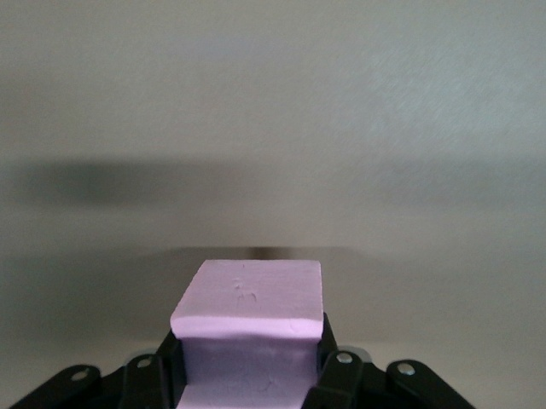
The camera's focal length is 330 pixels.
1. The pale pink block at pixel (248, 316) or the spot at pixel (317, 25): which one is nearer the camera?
the pale pink block at pixel (248, 316)
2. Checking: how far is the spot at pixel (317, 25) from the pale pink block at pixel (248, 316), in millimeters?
172 millimeters
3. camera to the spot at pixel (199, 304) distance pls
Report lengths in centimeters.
14 centimeters
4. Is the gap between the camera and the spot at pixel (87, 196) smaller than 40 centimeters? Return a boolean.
true
